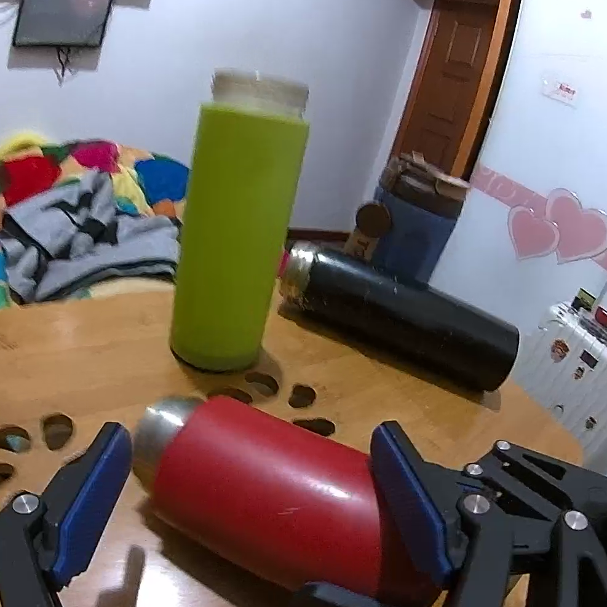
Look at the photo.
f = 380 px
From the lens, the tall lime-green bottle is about 17.1 centimeters away.
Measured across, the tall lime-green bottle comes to 5.9 centimeters.
